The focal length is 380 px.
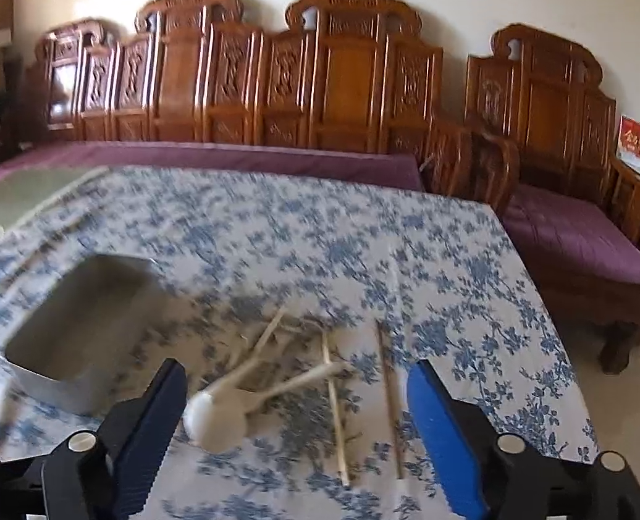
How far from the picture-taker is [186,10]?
1296mm

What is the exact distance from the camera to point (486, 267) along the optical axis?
591 millimetres

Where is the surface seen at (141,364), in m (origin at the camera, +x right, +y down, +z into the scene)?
(-0.194, 0.113, 0.372)

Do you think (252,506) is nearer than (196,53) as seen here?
Yes

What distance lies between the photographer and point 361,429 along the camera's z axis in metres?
0.332

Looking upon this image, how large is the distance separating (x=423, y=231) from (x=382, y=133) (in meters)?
0.830

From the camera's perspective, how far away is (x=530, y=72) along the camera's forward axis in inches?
47.38

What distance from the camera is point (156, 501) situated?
0.809ft

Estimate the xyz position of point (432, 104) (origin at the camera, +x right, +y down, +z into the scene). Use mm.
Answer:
(430, -588, 1319)

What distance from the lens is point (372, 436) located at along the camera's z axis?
1.069ft

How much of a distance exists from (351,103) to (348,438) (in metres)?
1.293

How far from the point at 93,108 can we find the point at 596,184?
229.2 centimetres

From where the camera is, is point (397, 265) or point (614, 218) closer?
point (397, 265)

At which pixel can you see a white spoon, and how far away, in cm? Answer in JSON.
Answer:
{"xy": [215, 420], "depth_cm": 28.4}

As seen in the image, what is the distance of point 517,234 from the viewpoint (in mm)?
912

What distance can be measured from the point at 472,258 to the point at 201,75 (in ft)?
4.352

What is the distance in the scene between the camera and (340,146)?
1.424 metres

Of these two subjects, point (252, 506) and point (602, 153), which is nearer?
point (252, 506)
